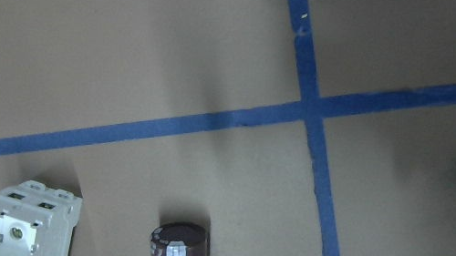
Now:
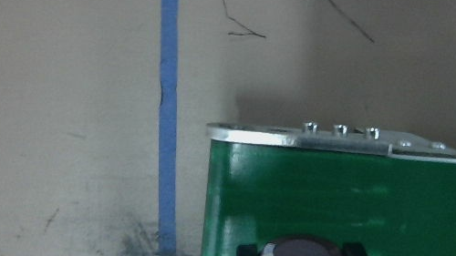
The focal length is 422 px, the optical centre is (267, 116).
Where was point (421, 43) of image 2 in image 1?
out of view
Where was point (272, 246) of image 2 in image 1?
moved
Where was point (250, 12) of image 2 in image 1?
out of view
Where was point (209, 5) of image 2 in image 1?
out of view
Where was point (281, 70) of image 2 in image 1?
out of view
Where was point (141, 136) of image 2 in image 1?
out of view
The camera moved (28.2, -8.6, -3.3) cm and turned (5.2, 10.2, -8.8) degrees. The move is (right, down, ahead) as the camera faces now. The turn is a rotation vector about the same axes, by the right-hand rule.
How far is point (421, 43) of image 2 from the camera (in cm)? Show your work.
Match in image 1: out of view, so can't triangulate
Depth ≈ 26.0 cm
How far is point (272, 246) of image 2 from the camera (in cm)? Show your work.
Match in image 1: it moved, so can't triangulate
Depth ≈ 14.9 cm
